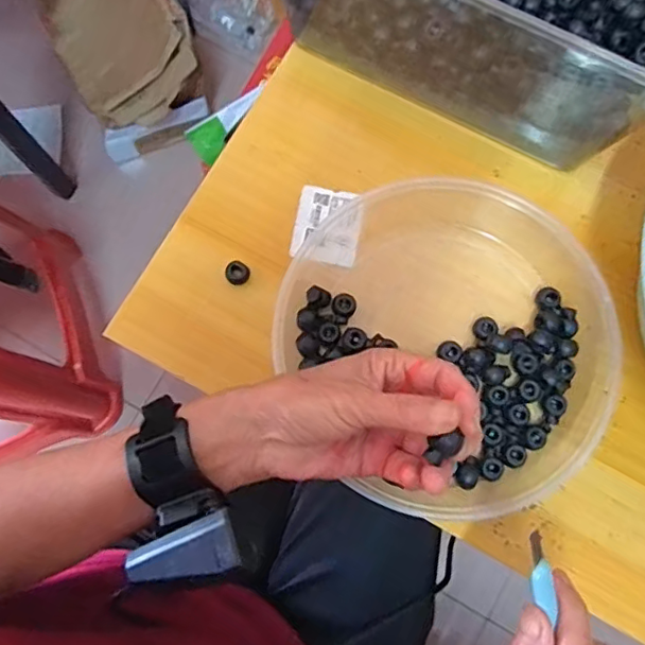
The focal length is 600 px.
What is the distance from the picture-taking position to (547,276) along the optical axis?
43.9 centimetres

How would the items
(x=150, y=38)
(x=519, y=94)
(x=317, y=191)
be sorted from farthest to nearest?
(x=150, y=38) → (x=317, y=191) → (x=519, y=94)

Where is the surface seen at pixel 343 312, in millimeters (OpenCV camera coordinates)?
(15, -7, 429)

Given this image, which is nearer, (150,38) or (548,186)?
(548,186)

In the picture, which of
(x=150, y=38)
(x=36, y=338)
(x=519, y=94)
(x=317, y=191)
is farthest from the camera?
(x=36, y=338)

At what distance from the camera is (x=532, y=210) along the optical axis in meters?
0.427

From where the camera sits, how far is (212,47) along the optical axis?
1081mm

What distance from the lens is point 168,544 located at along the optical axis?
305 mm

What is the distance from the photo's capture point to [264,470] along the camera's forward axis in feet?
1.019

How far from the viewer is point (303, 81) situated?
1.585ft

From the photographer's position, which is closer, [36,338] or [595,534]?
[595,534]

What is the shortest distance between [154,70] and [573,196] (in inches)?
24.68

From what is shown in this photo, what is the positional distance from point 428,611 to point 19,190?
80.2cm

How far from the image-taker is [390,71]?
0.451 m

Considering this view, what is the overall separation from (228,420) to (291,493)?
0.190 meters

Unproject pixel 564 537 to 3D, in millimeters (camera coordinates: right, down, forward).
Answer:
(167, 148, 411)

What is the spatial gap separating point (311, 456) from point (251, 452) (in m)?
0.031

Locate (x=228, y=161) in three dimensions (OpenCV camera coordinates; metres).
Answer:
(-0.071, -0.122, 0.453)

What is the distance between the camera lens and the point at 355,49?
44.9cm

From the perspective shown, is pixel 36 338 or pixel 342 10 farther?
pixel 36 338

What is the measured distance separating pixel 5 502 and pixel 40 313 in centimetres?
69.8

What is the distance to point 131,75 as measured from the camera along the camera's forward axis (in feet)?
2.821

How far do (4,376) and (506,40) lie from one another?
0.584m
